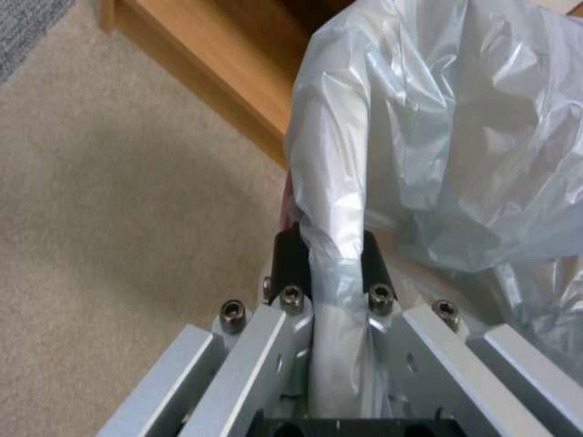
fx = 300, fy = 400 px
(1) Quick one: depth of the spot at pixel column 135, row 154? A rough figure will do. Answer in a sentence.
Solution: The depth of the spot at pixel column 135, row 154 is 378mm.
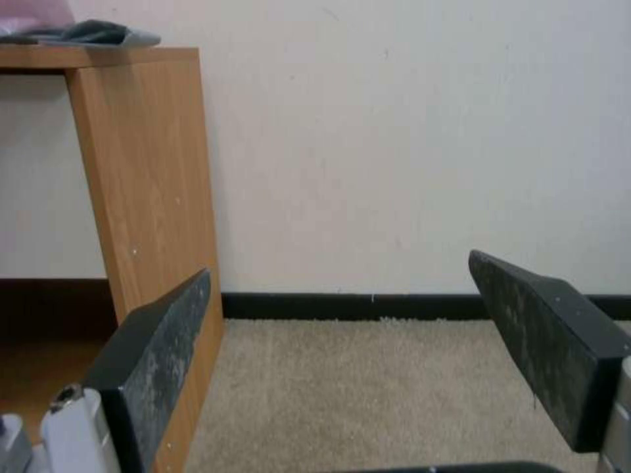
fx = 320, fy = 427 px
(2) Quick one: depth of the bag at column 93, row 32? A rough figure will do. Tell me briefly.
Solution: The depth of the bag at column 93, row 32 is 280mm.
